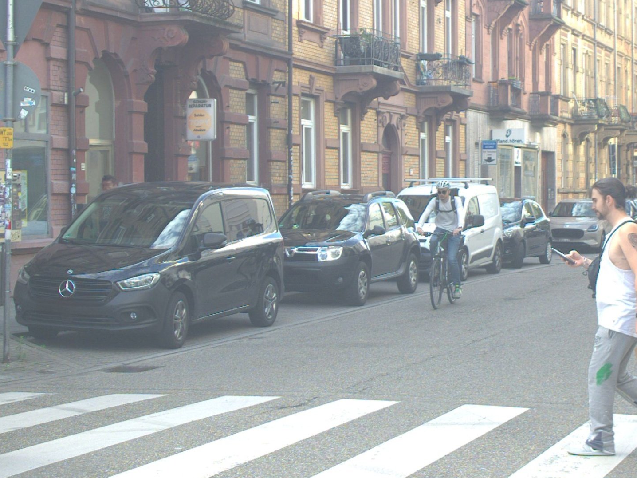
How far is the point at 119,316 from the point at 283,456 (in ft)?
24.2

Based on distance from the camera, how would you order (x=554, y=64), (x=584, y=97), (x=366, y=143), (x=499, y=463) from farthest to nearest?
(x=584, y=97) → (x=554, y=64) → (x=366, y=143) → (x=499, y=463)

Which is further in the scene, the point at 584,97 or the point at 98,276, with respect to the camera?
the point at 584,97

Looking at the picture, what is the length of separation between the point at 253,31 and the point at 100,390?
1508 cm

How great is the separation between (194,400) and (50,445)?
249cm

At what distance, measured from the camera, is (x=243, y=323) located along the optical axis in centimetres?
1969

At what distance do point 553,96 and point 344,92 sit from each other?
20494 mm

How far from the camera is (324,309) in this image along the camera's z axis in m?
22.1

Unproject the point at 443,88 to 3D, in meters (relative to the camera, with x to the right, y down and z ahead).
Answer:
(3.39, -4.04, 41.29)

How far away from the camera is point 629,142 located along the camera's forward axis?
71249 millimetres

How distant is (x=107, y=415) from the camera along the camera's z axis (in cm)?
1110

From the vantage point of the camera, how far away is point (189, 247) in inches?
675

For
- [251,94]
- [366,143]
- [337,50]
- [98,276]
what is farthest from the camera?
[366,143]

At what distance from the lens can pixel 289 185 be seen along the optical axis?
32.1m

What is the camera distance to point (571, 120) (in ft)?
181

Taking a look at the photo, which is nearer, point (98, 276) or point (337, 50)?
point (98, 276)

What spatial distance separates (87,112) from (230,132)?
223 inches

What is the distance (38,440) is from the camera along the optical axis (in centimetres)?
992

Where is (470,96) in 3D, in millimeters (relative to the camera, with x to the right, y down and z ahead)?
(4283, -4008, 42839)

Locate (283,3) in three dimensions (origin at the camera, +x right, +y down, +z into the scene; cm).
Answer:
(-73, -490, 3182)

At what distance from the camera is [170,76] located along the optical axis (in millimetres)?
26615

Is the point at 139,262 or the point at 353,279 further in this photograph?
the point at 353,279

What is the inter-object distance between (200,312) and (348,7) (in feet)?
63.8
